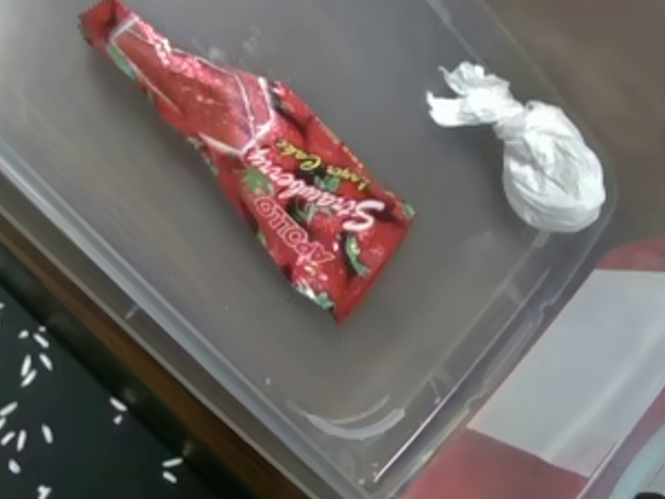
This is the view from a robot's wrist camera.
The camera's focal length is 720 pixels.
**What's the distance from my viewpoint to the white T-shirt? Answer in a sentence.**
I don't see any white T-shirt in this image.

**How far is it from the small red shiny snack wrapper at column 244, row 157 over to the spot at column 460, row 374? Answer in a sentence.**
A straight line from the small red shiny snack wrapper at column 244, row 157 to the spot at column 460, row 374 would be 12.1 cm long.

